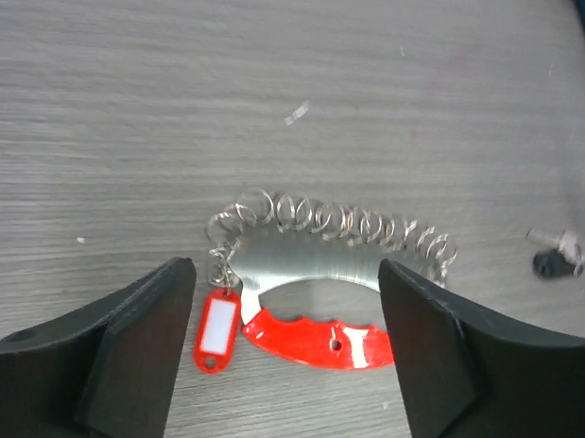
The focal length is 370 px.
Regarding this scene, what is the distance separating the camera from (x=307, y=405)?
21.7 centimetres

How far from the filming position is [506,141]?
0.301 metres

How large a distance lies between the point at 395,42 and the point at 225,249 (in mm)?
214

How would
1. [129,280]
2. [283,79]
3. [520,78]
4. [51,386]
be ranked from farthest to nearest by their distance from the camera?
[520,78] → [283,79] → [129,280] → [51,386]

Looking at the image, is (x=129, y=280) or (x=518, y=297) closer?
(x=129, y=280)

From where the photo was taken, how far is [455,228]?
10.64 inches

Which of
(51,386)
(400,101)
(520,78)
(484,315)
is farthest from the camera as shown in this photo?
(520,78)

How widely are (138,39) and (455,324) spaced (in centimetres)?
25.6

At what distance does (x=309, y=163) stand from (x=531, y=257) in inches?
7.36

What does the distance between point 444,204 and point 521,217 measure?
0.069 metres

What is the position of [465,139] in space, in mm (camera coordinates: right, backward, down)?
(137, -291, -63)

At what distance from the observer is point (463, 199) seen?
0.912 ft

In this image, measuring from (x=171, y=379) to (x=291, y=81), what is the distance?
0.699 feet

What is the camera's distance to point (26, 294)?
0.195 meters

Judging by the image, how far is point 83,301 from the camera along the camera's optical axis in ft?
0.660

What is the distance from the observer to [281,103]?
25.9 cm

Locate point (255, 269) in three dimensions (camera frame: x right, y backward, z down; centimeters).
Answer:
(-2.3, -22.8, 3.1)

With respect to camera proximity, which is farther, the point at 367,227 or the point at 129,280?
the point at 367,227

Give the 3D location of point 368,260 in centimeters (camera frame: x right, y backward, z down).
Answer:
(5.1, -24.8, 2.8)

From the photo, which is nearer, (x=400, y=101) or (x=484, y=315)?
(x=484, y=315)

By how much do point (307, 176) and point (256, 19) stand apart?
0.124m

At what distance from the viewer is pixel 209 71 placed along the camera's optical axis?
251 millimetres

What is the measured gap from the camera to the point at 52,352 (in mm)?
63
